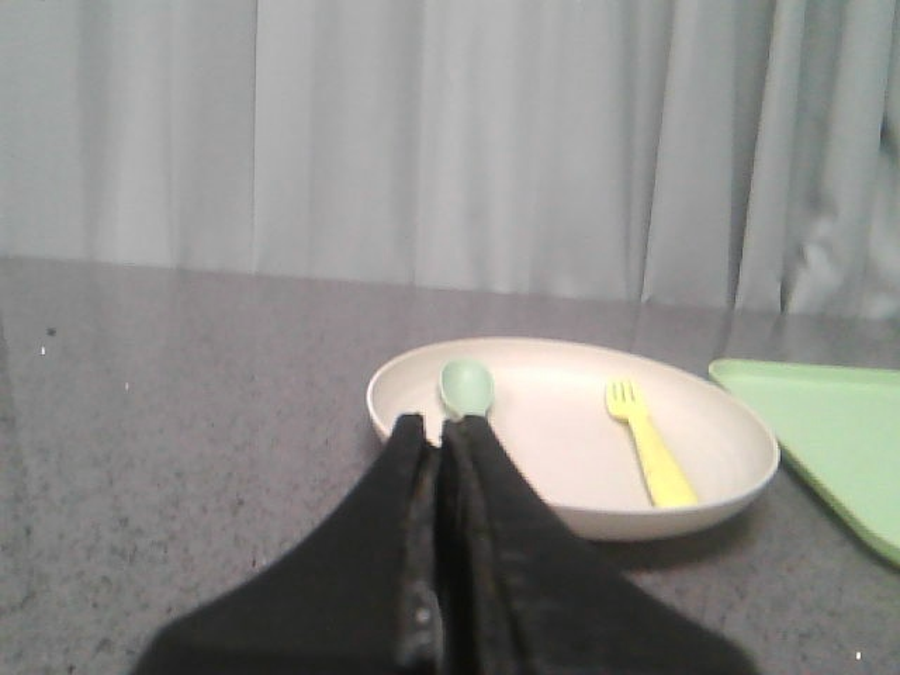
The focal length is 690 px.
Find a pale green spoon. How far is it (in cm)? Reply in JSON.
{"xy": [467, 387], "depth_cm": 44.0}
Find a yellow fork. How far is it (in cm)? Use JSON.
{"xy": [648, 447], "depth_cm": 38.7}
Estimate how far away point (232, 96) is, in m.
0.731
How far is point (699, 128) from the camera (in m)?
0.735
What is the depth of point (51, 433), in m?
0.380
